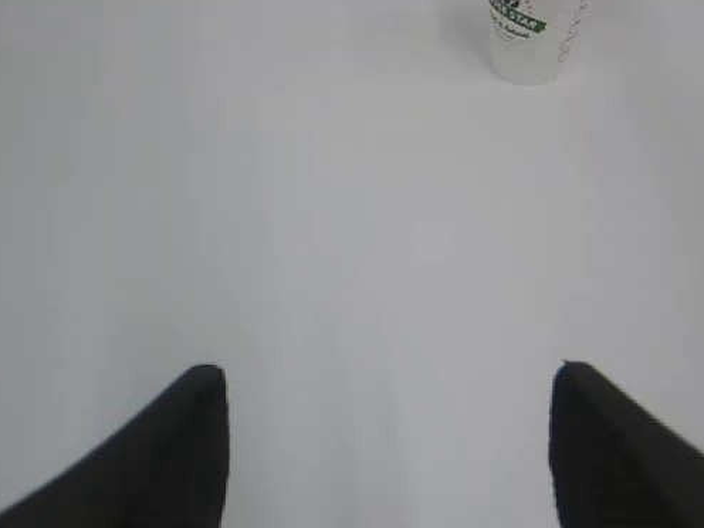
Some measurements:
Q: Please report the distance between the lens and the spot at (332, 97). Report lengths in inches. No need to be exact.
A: 21 inches
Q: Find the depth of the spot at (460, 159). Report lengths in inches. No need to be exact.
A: 19 inches
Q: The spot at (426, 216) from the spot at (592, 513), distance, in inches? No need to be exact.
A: 14 inches
